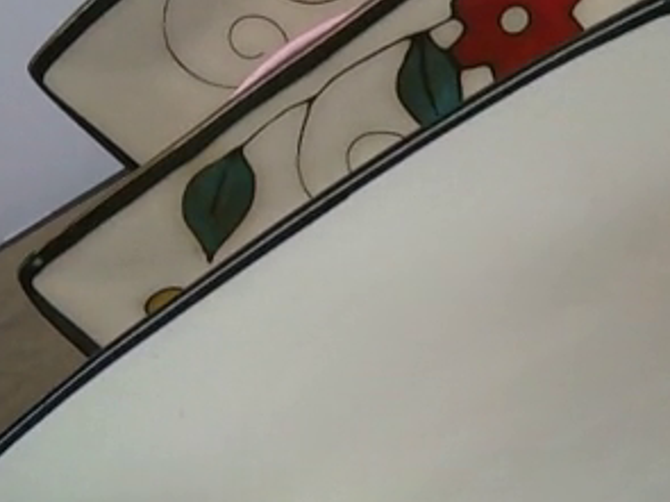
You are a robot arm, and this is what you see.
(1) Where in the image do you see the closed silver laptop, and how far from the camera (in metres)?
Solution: I'd need a view that shows the closed silver laptop, and this one doesn't.
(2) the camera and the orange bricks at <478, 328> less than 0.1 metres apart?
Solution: No orange bricks in view, so I can't say.
